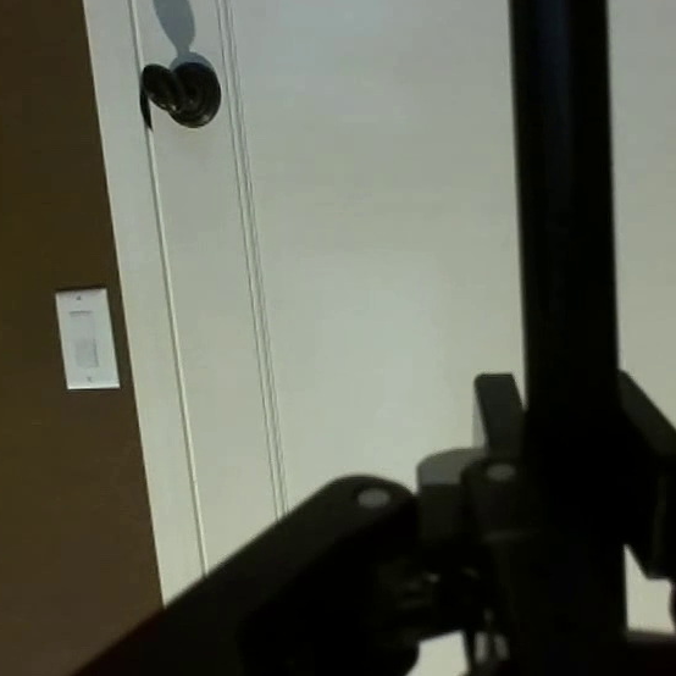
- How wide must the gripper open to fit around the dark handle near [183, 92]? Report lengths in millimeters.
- Around 78 millimeters across.
